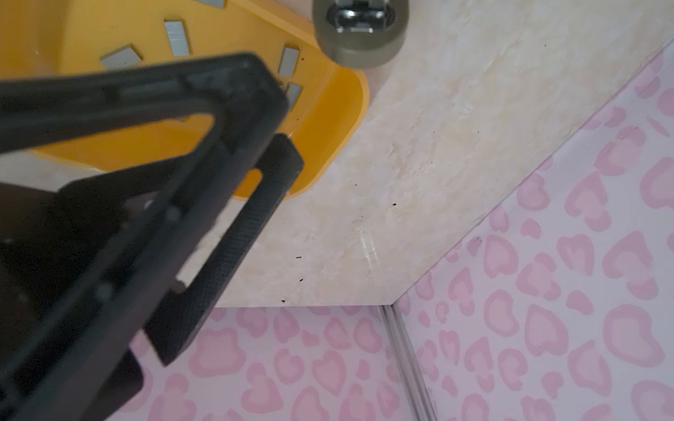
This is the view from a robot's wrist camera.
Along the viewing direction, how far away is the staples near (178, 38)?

~0.281 m

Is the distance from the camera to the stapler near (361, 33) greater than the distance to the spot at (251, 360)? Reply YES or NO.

NO

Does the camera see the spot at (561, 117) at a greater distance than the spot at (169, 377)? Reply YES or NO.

NO

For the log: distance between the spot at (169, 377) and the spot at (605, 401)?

~0.631 m

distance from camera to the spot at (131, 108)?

~0.072 m

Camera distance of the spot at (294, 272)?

~0.614 m

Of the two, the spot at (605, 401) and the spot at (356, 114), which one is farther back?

the spot at (605, 401)

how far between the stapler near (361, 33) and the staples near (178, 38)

~0.243 m

